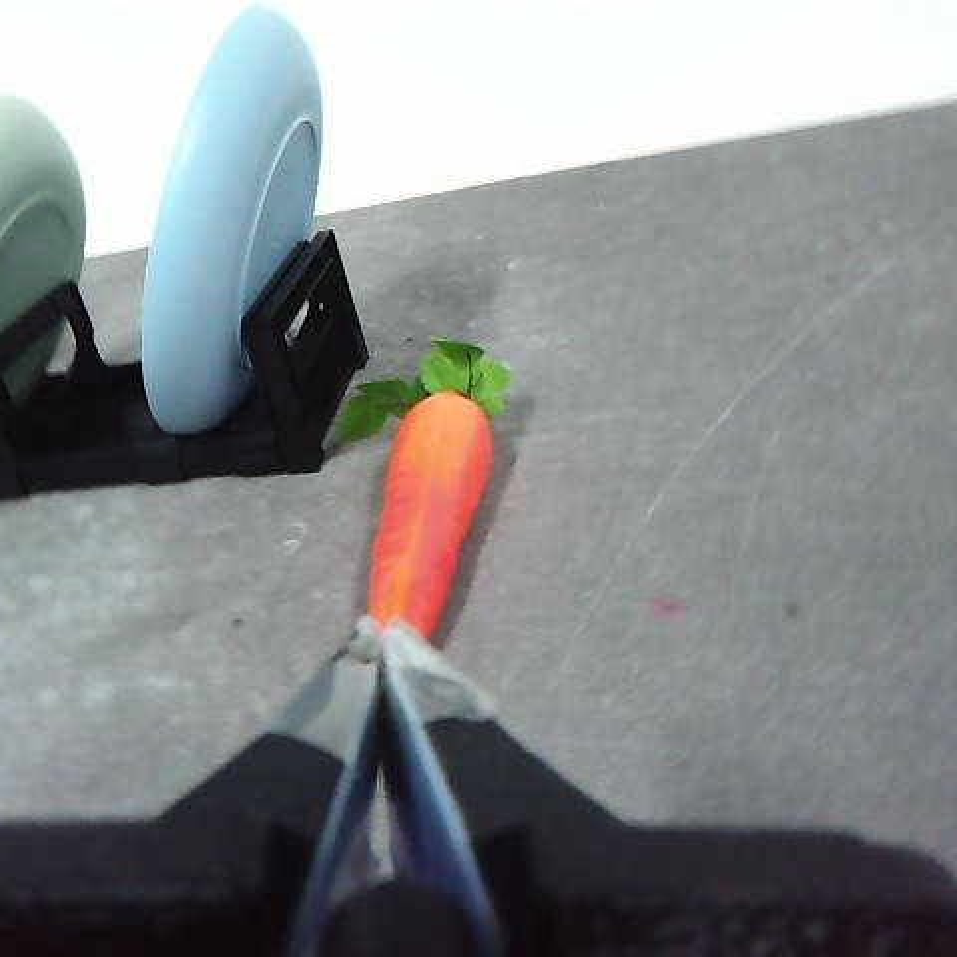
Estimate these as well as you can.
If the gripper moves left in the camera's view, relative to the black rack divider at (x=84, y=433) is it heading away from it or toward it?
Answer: toward it
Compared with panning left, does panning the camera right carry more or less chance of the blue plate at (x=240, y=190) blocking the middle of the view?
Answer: less
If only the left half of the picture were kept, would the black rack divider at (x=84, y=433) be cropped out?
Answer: no
